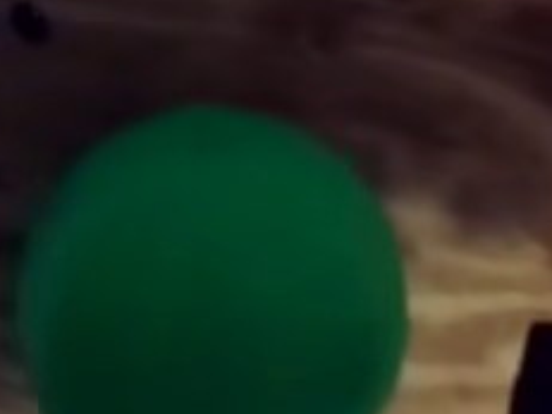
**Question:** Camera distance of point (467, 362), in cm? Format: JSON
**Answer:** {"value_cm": 19.5}

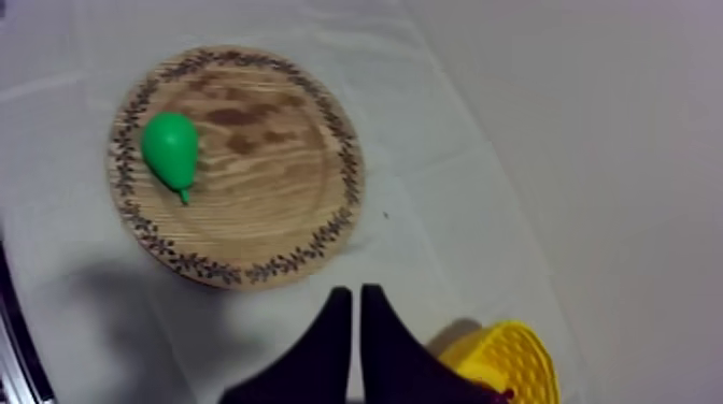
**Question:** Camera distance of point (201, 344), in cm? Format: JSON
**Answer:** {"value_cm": 37.6}

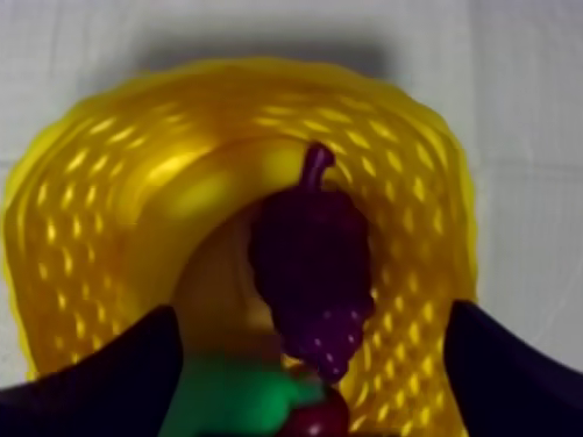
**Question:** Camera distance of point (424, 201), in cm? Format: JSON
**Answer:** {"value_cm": 18.7}

